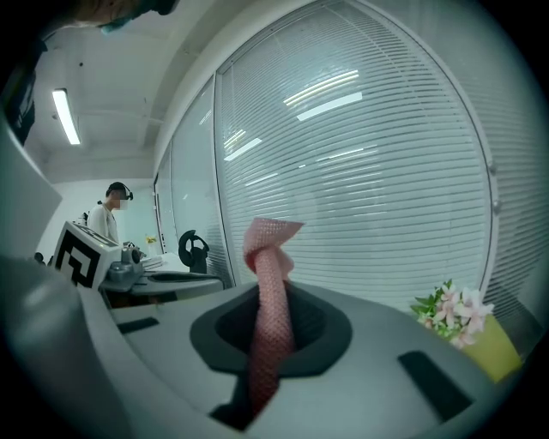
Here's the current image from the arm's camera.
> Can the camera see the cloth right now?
yep
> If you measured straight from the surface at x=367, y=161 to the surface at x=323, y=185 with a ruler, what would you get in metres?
about 0.14 m
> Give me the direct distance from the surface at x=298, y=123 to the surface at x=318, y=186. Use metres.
about 0.24 m
